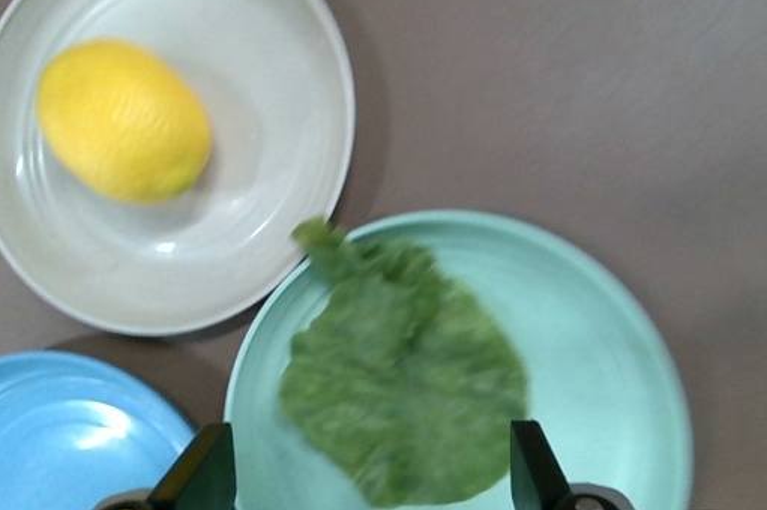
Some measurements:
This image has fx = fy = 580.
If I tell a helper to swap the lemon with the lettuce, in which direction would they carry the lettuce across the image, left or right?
left
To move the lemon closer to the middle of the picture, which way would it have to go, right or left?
right
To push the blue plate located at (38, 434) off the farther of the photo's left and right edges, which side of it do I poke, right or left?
left
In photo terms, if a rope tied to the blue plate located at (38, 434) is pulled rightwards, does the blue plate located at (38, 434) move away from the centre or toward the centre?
toward the centre
